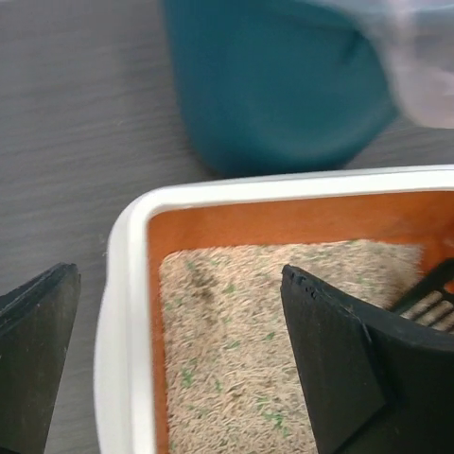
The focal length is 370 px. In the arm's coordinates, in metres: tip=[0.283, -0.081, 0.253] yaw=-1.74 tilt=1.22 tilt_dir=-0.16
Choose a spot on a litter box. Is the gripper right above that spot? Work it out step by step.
Litter box: pixel (434, 207)
Spot straight below the gripper: (187, 324)
Error right in the image ≈ 0.203 m
Error up in the image ≈ 0.081 m
Image right, in the arm's axes = (cos(yaw), sin(yaw)) = (cos(-1.74), sin(-1.74)) = (-0.168, -0.986)
Image up, in the arm's axes = (-sin(yaw), cos(yaw)) = (0.986, -0.168)
Move = error right × image right + error up × image up = 0.203 × (-0.168, -0.986) + 0.081 × (0.986, -0.168) = (0.046, -0.214) m
Target = tip + move = (0.283, -0.081) + (0.046, -0.214) = (0.329, -0.295) m
Distance to move = √(0.046² + (-0.214)²) = 0.219 m
Lined up (within 0.02 m)? 0.219 ≥ 0.02, so no
